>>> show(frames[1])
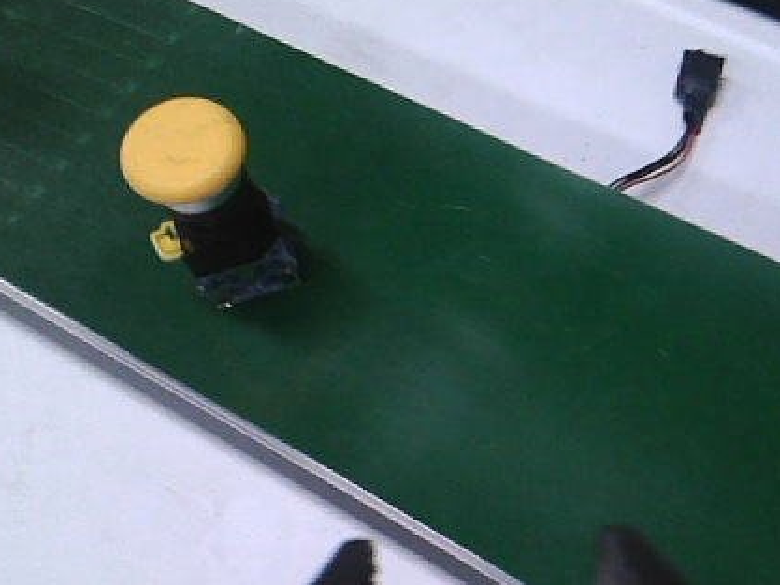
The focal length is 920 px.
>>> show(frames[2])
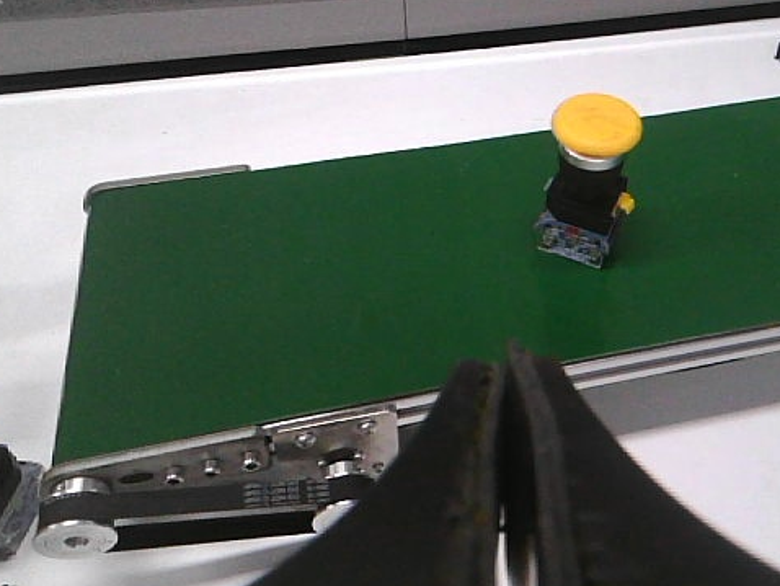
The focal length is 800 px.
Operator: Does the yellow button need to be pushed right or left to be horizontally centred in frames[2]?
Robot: left
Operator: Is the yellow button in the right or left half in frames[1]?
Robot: left
